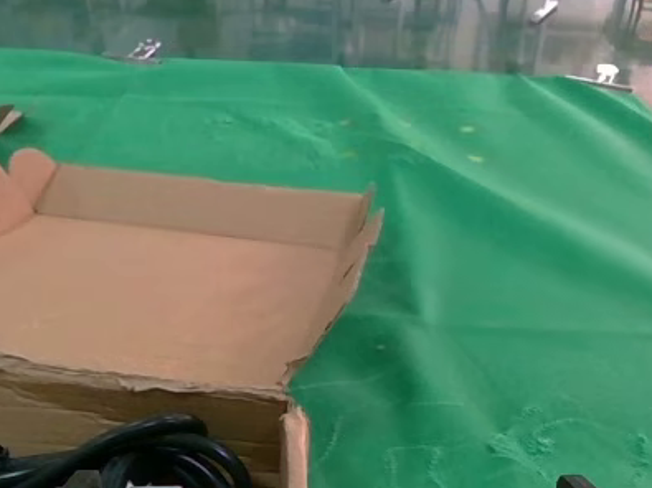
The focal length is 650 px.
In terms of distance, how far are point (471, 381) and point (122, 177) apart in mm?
274

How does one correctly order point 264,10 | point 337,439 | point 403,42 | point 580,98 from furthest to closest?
point 264,10 > point 403,42 > point 580,98 > point 337,439

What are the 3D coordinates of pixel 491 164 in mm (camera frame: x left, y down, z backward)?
(-132, -65, -522)

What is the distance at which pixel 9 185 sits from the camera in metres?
0.416

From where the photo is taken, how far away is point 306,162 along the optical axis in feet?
1.690

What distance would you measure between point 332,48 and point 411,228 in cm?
210.7

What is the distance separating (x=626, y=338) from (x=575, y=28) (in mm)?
2566

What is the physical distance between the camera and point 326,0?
2831 millimetres

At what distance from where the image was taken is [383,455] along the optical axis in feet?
0.971

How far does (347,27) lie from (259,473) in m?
2.522

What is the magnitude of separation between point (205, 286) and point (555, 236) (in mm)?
238

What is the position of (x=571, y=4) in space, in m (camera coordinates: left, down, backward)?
(-1.079, -1.056, -2.824)

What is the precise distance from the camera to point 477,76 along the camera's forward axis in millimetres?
678

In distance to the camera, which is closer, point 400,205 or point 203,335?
point 203,335

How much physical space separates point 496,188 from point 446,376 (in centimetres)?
20.0

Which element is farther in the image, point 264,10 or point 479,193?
point 264,10

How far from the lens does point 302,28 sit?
2.579 meters

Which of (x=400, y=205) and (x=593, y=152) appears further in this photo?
(x=593, y=152)

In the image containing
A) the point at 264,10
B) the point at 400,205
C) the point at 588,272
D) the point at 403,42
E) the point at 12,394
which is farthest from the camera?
the point at 264,10

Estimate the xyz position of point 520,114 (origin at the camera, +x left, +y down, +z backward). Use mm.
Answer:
(-181, -121, -602)

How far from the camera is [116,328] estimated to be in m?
0.310

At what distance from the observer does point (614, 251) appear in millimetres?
430

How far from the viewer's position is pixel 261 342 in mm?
302
